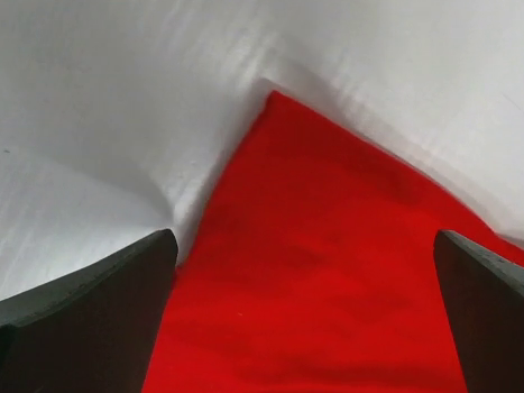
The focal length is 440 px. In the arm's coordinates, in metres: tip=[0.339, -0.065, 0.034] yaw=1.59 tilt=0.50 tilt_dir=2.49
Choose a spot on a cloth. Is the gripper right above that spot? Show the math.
Cloth: pixel (306, 339)
Where the gripper would land: (287, 211)
Gap right in the image ≈ 0.005 m
Gap up in the image ≈ -0.062 m
Image right, in the arm's axes = (cos(yaw), sin(yaw)) = (cos(1.59), sin(1.59)) = (-0.019, 1.000)
Image up, in the arm's axes = (-sin(yaw), cos(yaw)) = (-1.000, -0.019)
Move = gap right · image right + gap up · image up = 0.005 · (-0.019, 1.000) + (-0.062) · (-1.000, -0.019) = (0.062, 0.006) m
New position = tip + move = (0.339, -0.065) + (0.062, 0.006) = (0.401, -0.059) m
Length of the move = √(0.062² + 0.006²) = 0.062 m
Lined up (within 0.02 m)? 0.062 ≥ 0.02, so no
